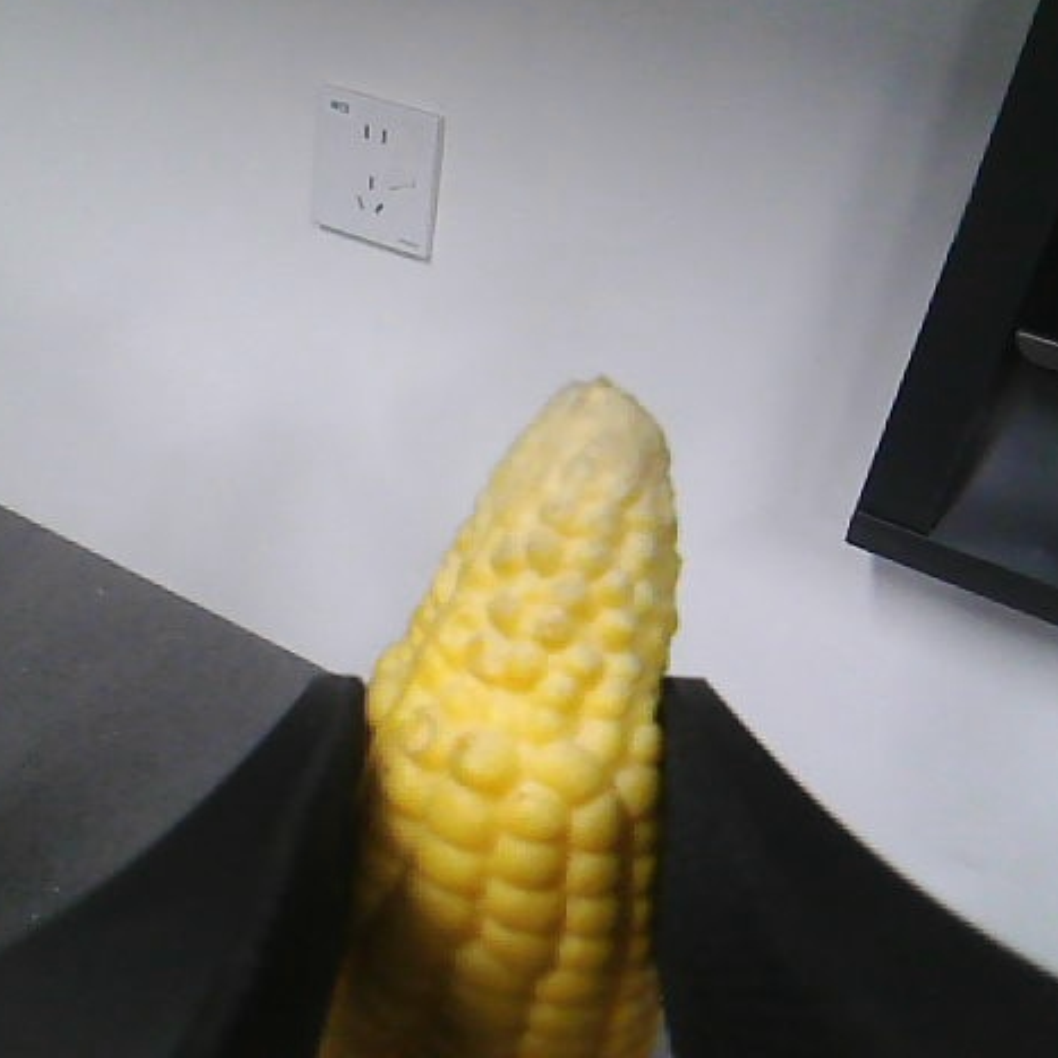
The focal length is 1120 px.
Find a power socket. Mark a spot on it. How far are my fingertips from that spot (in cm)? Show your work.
Where the fingertips would meet: at (514, 764), depth: about 12.0 cm
Power socket: at (379, 150), depth: about 69.1 cm
Forward = object depth - fingertip depth = 69.1 - 12.0 = 57.1 cm
Right of the fingertips: about -8.3 cm
Down from the fingertips: about -23.6 cm
Total distance = sqrt(forward^2 + right^2 + down^2) = sqrt(57.1^2 + (-8.3)^2 + (-23.6)^2) = 62.3 cm
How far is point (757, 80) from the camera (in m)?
0.571
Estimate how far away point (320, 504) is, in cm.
83.5
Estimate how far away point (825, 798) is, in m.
0.719
